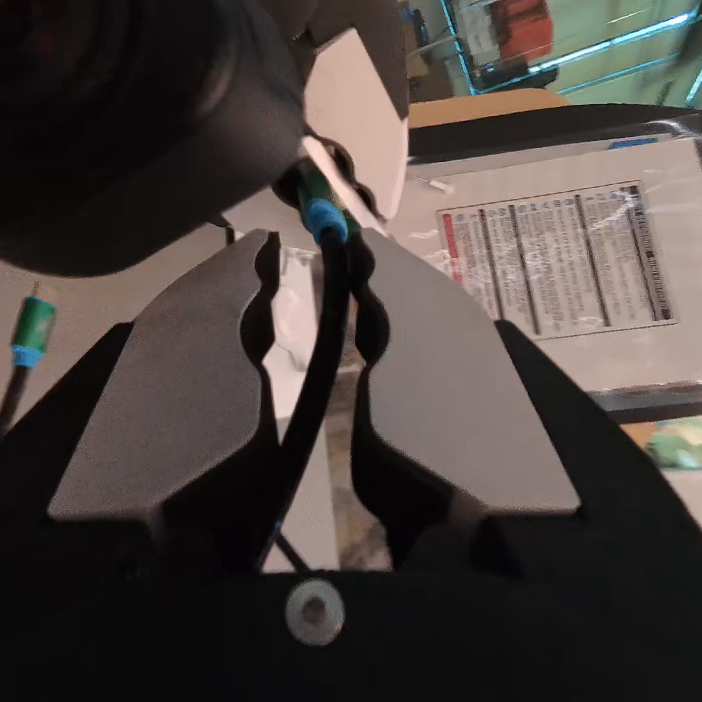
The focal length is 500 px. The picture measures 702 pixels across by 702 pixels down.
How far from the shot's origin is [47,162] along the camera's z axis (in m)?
0.049

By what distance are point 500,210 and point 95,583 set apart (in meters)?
0.445

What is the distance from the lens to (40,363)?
29.3cm

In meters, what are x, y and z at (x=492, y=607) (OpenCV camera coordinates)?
(0.014, 0.025, 0.057)

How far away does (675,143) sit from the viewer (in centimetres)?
43.1

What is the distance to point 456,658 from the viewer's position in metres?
0.054

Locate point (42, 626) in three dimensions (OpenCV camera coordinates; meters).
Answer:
(-0.031, 0.026, 0.053)

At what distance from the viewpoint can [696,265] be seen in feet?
1.404

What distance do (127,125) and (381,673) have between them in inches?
2.28

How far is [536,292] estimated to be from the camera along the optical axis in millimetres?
438

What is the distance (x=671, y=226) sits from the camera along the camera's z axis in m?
0.430

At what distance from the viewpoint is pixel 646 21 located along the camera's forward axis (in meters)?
4.404

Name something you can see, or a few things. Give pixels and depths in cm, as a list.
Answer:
- plastic sleeve (564, 249): 43.8 cm
- plug (316, 217): 14.5 cm
